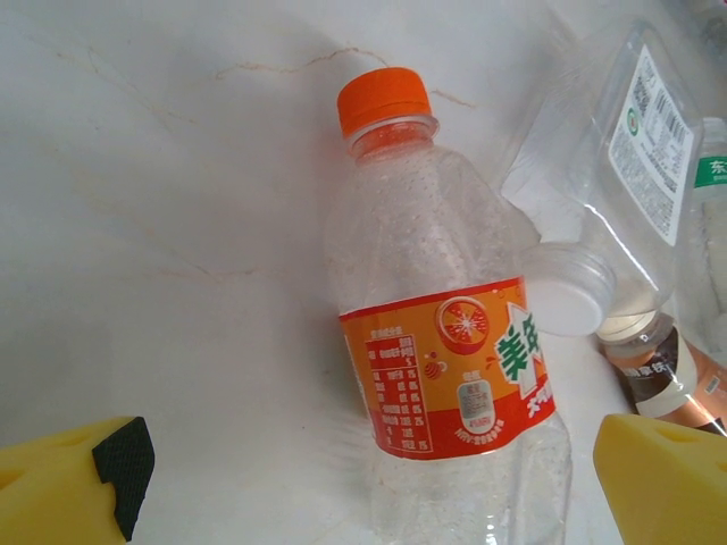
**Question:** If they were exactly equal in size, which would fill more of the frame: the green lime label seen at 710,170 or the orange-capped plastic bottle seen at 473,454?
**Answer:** the orange-capped plastic bottle

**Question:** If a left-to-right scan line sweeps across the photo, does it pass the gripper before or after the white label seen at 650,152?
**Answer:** before

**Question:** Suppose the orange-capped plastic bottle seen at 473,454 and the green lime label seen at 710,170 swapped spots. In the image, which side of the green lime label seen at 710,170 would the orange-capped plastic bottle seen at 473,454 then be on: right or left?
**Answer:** right

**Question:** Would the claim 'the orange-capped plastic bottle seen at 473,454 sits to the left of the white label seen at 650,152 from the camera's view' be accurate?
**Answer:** yes

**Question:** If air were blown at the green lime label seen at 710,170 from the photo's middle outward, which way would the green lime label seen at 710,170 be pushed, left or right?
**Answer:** right

